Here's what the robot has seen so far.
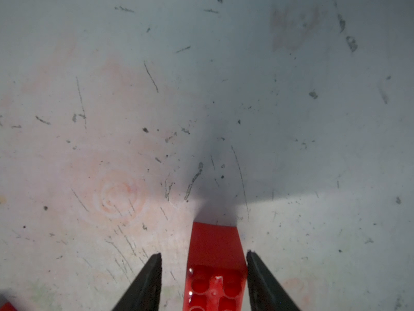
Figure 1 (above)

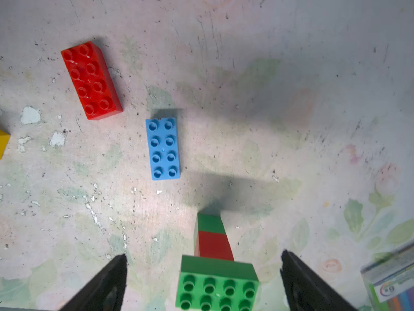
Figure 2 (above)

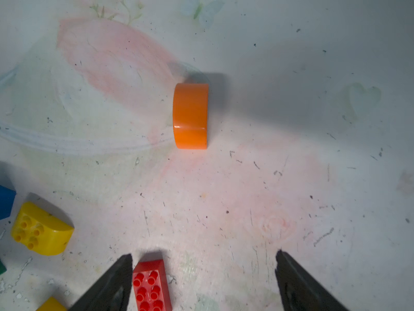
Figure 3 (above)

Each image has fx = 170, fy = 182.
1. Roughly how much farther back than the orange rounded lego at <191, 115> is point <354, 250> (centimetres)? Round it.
about 5 cm
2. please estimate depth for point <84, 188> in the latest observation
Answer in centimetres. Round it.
about 21 cm
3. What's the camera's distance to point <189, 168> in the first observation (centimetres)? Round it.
about 13 cm
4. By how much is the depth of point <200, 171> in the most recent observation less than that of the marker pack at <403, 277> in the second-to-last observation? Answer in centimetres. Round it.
5 cm
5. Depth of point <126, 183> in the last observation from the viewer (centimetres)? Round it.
about 21 cm
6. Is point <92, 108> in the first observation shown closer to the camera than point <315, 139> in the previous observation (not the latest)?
yes
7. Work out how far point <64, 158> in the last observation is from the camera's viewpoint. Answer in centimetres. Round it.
about 21 cm
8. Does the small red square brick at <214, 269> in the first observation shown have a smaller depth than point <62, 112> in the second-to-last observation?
yes
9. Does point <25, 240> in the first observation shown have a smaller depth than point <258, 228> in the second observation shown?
yes
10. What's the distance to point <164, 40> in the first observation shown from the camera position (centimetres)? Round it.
about 11 cm
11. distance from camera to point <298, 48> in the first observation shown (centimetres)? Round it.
about 11 cm
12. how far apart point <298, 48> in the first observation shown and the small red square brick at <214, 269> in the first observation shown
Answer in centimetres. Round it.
about 13 cm
